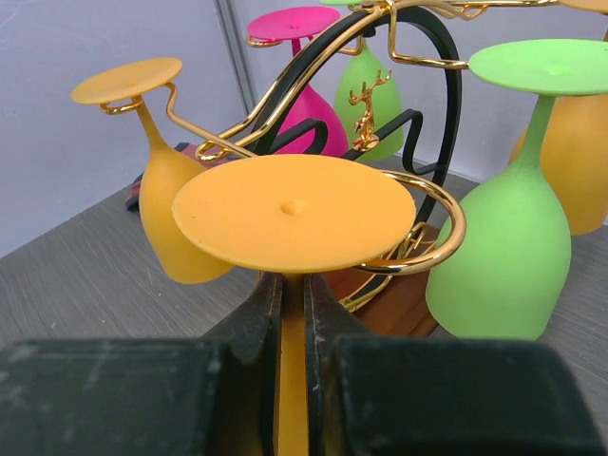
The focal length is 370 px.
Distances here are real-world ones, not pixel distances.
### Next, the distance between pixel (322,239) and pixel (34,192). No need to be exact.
Estimated: 0.71 m.

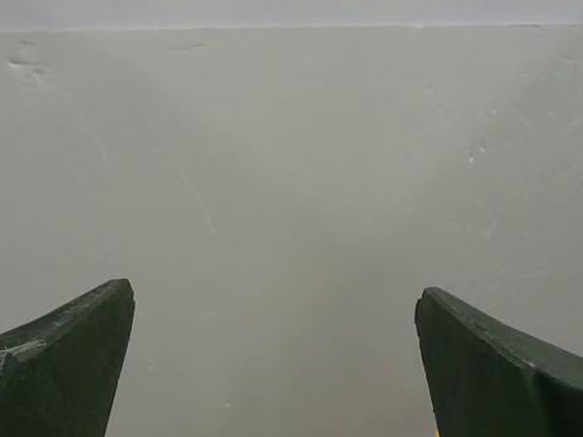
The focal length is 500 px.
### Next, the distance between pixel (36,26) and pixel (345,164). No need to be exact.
Estimated: 0.27 m.

